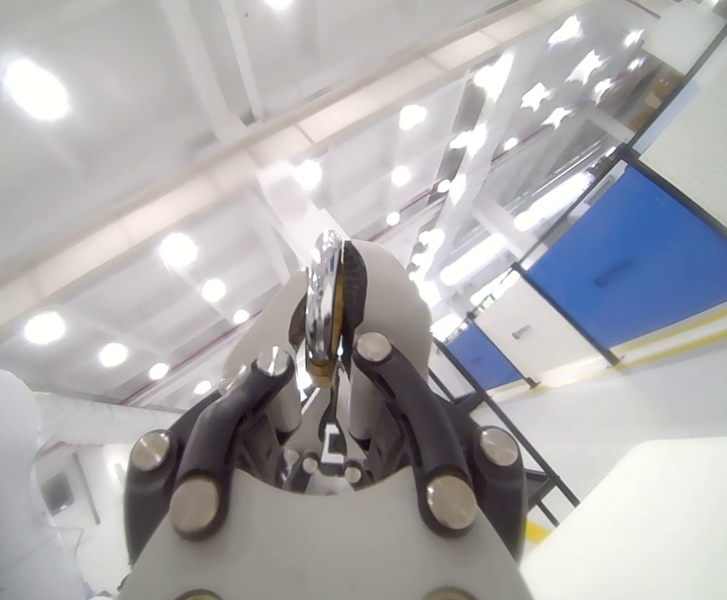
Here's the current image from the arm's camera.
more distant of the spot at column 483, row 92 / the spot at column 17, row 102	The spot at column 483, row 92.
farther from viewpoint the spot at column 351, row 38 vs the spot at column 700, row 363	The spot at column 351, row 38.
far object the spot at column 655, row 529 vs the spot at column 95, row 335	The spot at column 95, row 335.
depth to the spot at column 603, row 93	5.59 metres.
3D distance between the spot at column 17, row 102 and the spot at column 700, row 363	4.96 metres.
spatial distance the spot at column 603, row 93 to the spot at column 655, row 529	7.44 metres.
